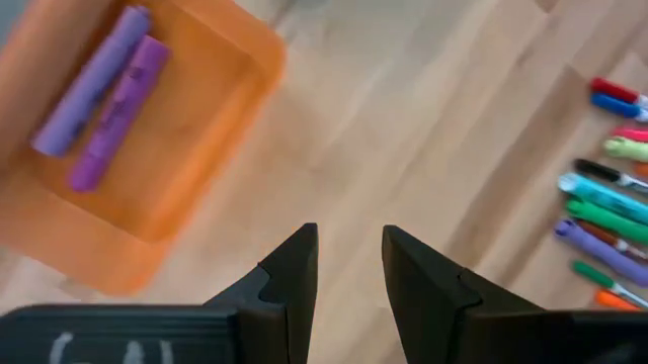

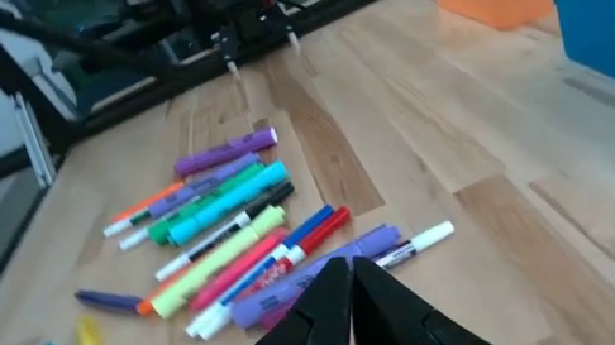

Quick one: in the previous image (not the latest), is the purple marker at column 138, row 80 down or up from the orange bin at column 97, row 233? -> Up
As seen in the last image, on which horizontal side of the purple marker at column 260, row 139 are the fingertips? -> Right
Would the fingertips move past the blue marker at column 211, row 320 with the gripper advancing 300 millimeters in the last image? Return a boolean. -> True
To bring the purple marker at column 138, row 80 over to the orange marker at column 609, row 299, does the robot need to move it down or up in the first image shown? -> Down
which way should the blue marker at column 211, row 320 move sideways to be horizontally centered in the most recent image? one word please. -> Right
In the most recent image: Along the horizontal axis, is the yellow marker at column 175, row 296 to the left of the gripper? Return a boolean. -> True
